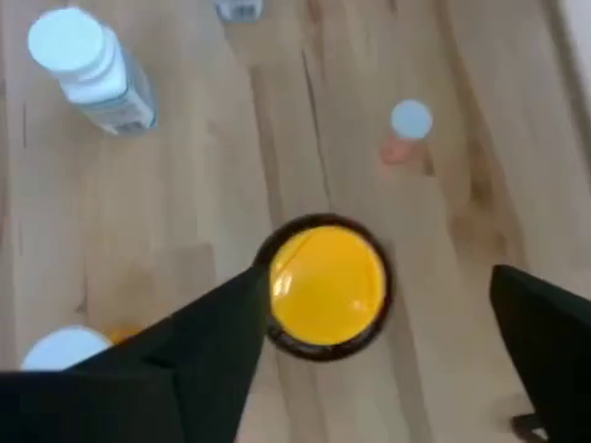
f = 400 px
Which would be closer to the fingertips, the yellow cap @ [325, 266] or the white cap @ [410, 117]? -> yellow cap
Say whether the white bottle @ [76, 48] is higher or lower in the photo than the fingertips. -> higher
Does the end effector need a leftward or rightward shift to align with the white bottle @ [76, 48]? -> left
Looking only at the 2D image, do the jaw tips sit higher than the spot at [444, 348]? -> yes
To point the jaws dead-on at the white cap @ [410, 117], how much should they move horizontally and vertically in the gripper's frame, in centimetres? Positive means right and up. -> +2.7, +2.6
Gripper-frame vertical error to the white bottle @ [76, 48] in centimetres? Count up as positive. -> +6.7
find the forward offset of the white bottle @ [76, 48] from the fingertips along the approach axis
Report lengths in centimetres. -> 14.4
